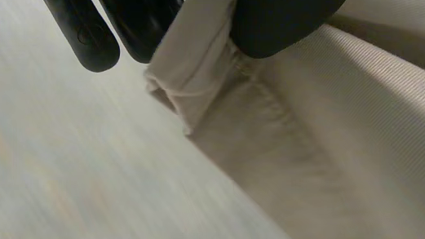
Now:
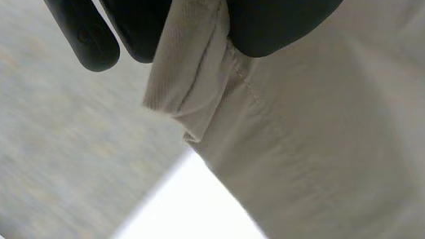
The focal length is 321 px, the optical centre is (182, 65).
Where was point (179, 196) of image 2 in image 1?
out of view
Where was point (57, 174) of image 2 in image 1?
out of view
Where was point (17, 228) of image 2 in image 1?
out of view
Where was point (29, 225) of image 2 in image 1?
out of view
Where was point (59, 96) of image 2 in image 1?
out of view
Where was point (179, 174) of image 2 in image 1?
out of view
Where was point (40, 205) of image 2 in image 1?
out of view
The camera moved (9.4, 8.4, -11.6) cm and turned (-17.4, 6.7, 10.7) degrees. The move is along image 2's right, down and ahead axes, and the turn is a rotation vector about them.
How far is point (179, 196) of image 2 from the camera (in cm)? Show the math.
Same point in image 1: out of view, so can't triangulate
Depth ~ 60.3 cm
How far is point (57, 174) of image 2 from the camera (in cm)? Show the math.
Same point in image 1: out of view, so can't triangulate
Depth ~ 68.0 cm
